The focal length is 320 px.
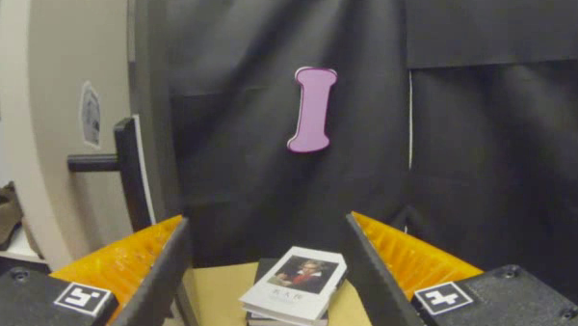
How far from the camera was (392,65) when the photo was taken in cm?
96.7

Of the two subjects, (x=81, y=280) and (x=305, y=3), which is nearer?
(x=81, y=280)

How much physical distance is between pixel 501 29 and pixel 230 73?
2.636 ft

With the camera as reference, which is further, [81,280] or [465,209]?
[465,209]

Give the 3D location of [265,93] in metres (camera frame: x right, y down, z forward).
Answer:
(-0.071, -0.240, 0.906)

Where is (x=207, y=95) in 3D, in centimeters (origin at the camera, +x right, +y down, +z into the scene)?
(-24.1, -22.0, 86.1)

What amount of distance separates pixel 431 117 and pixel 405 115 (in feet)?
0.344

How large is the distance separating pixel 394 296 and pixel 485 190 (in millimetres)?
919

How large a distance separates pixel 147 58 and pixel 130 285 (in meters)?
0.292

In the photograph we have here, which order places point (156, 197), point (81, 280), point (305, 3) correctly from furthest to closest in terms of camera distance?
1. point (305, 3)
2. point (156, 197)
3. point (81, 280)

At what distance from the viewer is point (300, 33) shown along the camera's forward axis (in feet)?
2.899

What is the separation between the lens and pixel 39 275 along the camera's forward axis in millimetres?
74

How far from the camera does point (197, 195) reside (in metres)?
0.943

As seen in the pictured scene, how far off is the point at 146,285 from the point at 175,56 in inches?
33.46

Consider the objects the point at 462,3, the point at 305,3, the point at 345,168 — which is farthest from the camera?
the point at 345,168

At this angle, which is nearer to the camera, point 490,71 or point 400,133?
point 490,71

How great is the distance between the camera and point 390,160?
108.1 cm

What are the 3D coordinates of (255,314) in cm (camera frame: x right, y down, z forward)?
(-6.3, 39.7, 61.6)

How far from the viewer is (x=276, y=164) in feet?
3.236

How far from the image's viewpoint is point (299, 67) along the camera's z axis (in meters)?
0.907

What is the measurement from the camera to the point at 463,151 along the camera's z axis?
0.866 meters

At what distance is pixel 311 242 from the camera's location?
3.653 ft

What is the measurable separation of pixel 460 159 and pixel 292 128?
1.852 ft
